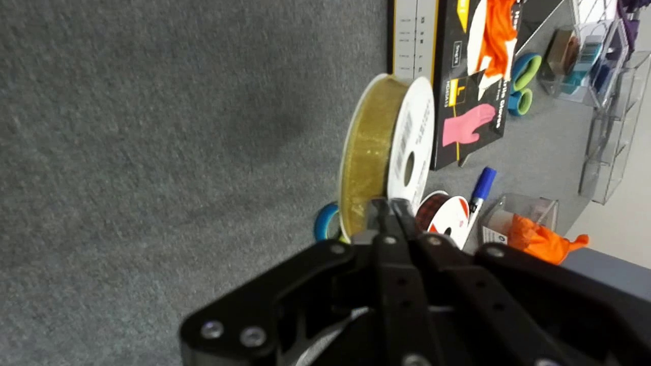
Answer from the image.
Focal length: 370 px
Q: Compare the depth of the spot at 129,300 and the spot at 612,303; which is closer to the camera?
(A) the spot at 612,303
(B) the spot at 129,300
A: A
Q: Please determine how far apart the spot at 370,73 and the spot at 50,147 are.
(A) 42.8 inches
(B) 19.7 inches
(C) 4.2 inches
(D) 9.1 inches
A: D
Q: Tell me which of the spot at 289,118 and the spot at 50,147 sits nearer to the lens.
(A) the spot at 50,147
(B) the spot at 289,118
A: A
